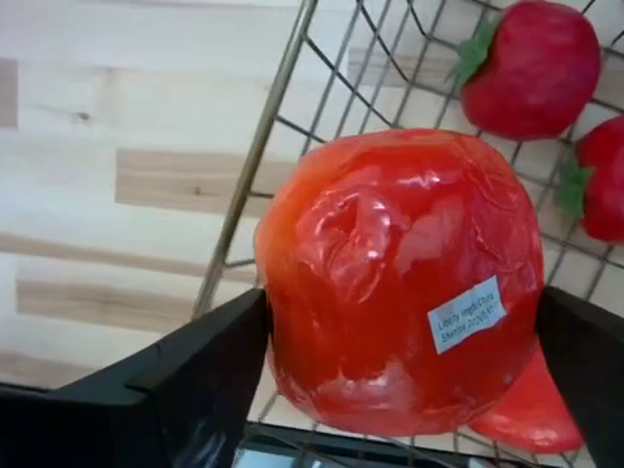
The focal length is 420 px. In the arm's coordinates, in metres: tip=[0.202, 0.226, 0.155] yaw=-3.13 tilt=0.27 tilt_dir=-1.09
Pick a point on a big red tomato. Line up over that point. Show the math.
Big red tomato: pixel (398, 280)
Going straight down, the gripper lands at: (405, 308)
Gap right in the picture ~ -0.001 m
Gap up in the picture ~ 0.012 m
Picture right, in the arm's axes = (cos(yaw), sin(yaw)) = (cos(-3.13), sin(-3.13)) = (-1.000, -0.012)
Picture up, in the arm's axes = (-sin(yaw), cos(yaw)) = (0.012, -1.000)
Move = gap right * picture right + gap up * picture up = -0.001 * (-1.000, -0.012) + 0.012 * (0.012, -1.000) = (0.001, -0.012) m
New position = tip + move = (0.202, 0.226) + (0.001, -0.012) = (0.203, 0.214) m
Length of the move = sqrt(0.001**2 + (-0.012)**2) = 0.012 m
Lined up before the move (within 0.02 m)? 0.012 < 0.02, so yes
